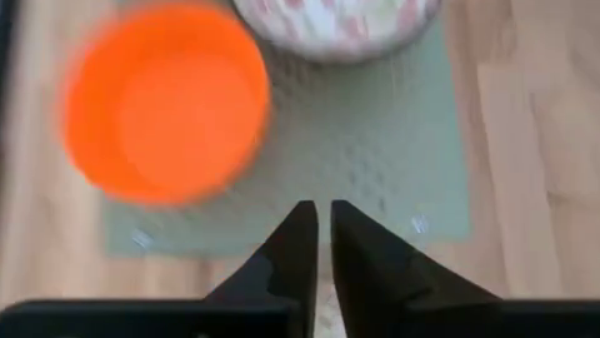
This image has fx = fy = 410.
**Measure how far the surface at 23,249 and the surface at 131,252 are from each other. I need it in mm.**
119 mm

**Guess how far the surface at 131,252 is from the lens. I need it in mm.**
402 mm

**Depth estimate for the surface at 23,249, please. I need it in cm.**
41.1 cm

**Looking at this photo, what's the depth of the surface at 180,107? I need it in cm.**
25.4 cm

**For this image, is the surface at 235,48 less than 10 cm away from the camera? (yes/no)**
no

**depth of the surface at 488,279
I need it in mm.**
371 mm

